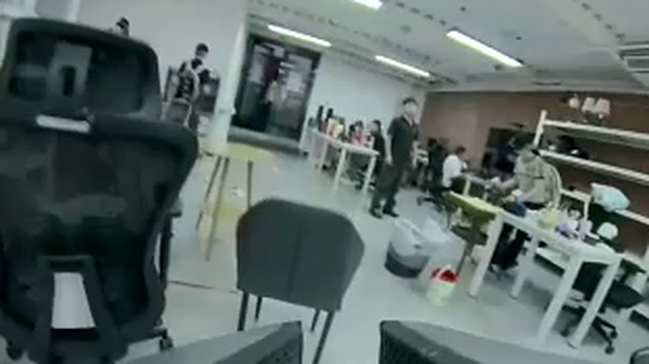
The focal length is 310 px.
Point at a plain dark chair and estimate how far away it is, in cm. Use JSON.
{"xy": [300, 250], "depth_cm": 98.3}
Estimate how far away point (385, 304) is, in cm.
201.6
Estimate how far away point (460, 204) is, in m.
2.897
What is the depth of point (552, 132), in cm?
405.0
